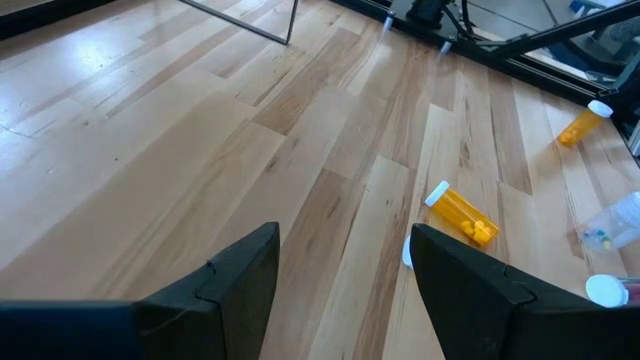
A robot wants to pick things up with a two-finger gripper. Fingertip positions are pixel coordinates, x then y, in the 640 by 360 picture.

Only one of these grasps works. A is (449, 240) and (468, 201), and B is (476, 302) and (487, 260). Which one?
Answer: A

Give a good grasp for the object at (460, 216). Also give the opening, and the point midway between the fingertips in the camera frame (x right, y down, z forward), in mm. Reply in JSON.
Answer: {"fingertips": [[420, 190], [498, 253]], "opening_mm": 84, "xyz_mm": [121, 34, 288]}

